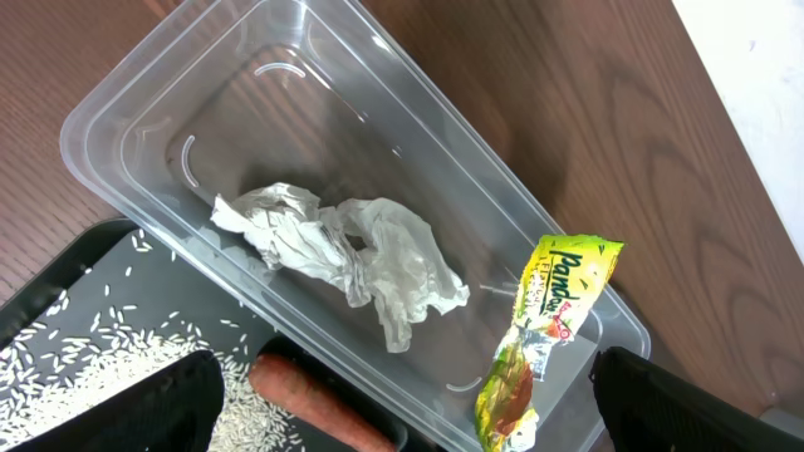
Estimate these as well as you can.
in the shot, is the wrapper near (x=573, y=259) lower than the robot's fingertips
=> No.
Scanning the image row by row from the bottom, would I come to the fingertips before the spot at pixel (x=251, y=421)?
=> No.
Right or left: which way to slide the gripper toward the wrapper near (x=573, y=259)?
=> right
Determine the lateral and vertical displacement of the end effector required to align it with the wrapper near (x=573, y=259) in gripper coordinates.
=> You'd move 3.8 inches right and 1.8 inches down.
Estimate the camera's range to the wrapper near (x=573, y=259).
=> That's 9.0 inches.
